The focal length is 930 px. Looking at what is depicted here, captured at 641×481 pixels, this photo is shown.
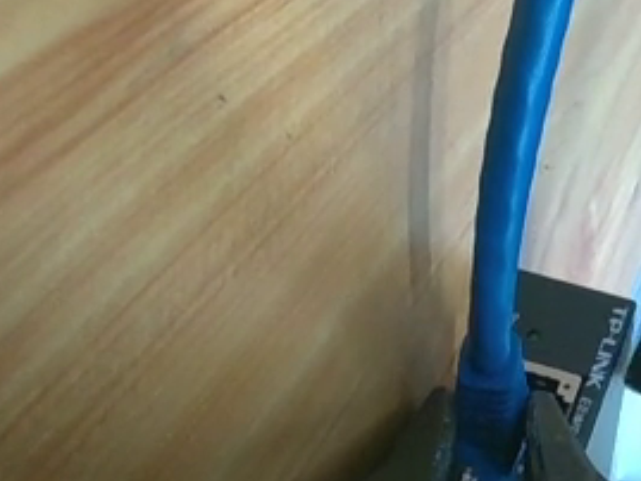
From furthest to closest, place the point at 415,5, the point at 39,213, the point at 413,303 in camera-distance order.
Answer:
1. the point at 413,303
2. the point at 415,5
3. the point at 39,213

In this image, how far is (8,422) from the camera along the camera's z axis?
2.47 inches

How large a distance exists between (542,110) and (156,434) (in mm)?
58

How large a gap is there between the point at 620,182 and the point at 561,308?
12.8cm

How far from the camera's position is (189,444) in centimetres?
8.4

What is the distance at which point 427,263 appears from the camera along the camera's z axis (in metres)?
0.133

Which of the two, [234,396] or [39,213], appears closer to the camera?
[39,213]

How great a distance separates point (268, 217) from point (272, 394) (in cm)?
2.1

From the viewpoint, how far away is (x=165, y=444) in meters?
0.081

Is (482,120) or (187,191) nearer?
(187,191)

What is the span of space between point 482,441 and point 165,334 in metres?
0.075

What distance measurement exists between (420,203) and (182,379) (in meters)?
0.052

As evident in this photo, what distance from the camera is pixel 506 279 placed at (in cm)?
12.0

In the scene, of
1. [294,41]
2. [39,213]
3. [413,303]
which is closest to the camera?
[39,213]

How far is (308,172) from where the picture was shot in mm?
92

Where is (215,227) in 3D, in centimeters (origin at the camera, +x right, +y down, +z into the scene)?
(-0.8, -0.1, 7.9)

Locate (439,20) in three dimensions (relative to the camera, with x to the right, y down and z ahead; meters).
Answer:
(0.014, -0.026, 0.113)

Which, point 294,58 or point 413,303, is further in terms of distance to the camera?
point 413,303

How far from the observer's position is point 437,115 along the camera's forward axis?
0.395 feet

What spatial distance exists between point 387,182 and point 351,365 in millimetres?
23

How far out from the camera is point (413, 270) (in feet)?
0.420

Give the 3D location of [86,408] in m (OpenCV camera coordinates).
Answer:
(-0.016, 0.012, 0.070)

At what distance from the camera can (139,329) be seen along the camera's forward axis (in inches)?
2.89
